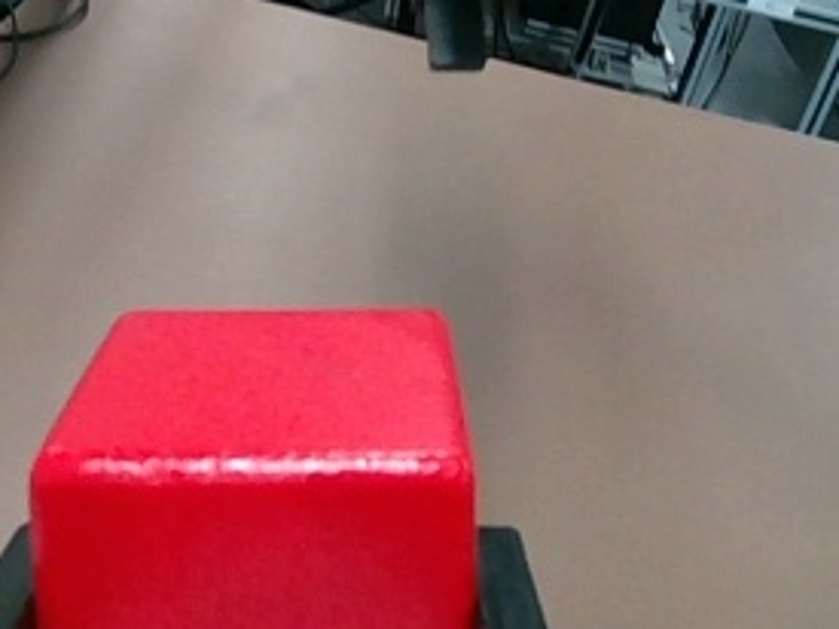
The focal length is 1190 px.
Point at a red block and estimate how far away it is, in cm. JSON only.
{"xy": [251, 477], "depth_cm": 12.1}
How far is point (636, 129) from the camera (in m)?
1.431
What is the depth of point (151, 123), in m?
1.193
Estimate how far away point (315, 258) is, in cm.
104.4
